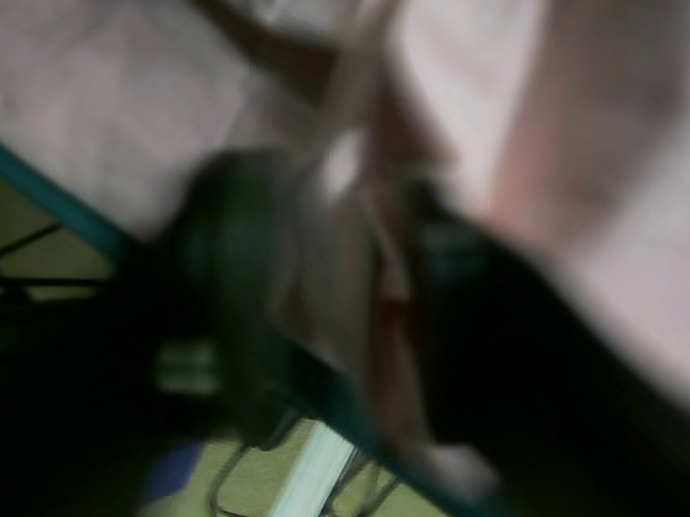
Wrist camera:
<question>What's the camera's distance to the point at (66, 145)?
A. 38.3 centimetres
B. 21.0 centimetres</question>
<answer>B.</answer>
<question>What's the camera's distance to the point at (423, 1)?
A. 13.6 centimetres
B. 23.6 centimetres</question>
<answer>A.</answer>
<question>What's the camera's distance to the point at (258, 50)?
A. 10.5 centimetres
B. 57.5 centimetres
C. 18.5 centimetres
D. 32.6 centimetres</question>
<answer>C.</answer>
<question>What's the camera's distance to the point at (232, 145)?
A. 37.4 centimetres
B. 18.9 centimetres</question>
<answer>B.</answer>
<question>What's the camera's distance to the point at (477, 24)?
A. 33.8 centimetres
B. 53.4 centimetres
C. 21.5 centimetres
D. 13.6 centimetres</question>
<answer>D.</answer>
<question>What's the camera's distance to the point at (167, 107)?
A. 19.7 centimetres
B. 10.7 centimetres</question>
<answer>A.</answer>
